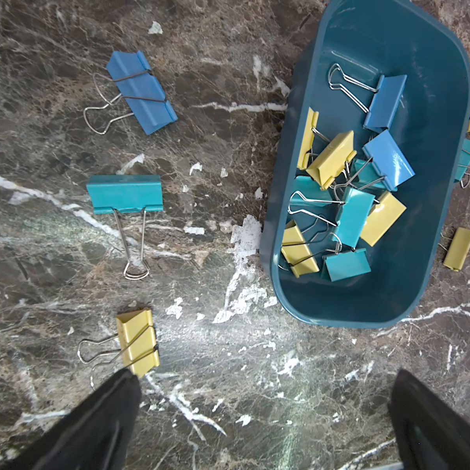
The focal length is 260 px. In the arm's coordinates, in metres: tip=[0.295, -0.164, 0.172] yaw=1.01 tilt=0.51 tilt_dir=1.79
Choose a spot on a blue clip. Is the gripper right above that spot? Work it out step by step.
Blue clip: pixel (139, 98)
Going straight down, the gripper lands at: (198, 274)
Offset right in the picture: about -0.041 m
Offset up in the picture: about 0.129 m
Picture right, in the arm's axes = (cos(yaw), sin(yaw)) = (cos(1.01), sin(1.01)) = (0.532, 0.847)
Picture up, in the arm's axes = (-sin(yaw), cos(yaw)) = (-0.847, 0.532)
Move = offset right * picture right + offset up * picture up = -0.041 * (0.532, 0.847) + 0.129 * (-0.847, 0.532) = (-0.131, 0.034) m
New position = tip + move = (0.295, -0.164) + (-0.131, 0.034) = (0.164, -0.130) m
Distance to move = sqrt((-0.131)^2 + 0.034^2) = 0.135 m
Lined up (within 0.02 m)? 0.135 >= 0.02, so no
